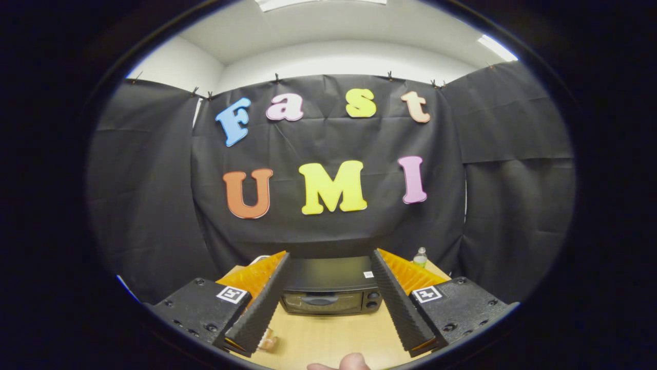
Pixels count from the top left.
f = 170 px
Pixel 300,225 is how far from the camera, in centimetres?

About 83 cm.

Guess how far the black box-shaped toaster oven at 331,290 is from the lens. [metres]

About 0.39 m.

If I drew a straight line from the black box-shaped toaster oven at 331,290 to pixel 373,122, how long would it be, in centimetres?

About 99 cm.

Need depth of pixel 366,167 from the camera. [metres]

About 0.89 m.

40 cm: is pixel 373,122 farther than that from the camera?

Yes.

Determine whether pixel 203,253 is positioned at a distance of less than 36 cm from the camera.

No.

